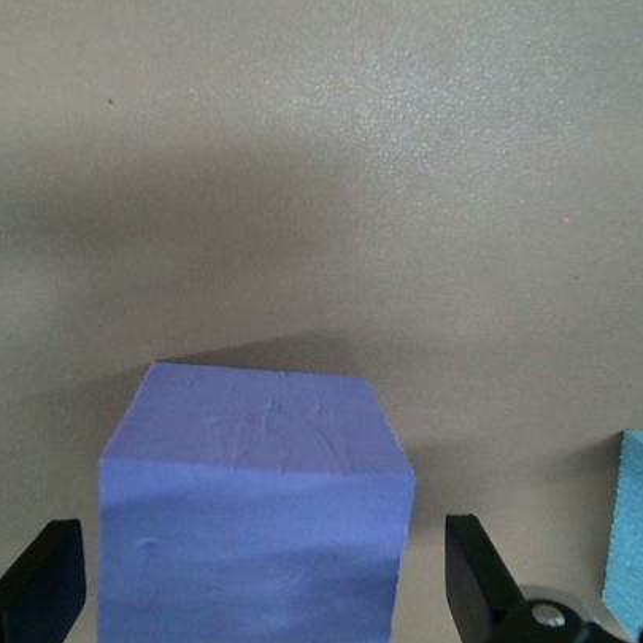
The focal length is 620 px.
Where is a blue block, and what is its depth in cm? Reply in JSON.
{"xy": [257, 488], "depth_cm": 11.5}
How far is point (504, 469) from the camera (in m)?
0.181
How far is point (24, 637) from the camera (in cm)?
11.8
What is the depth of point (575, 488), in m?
0.183
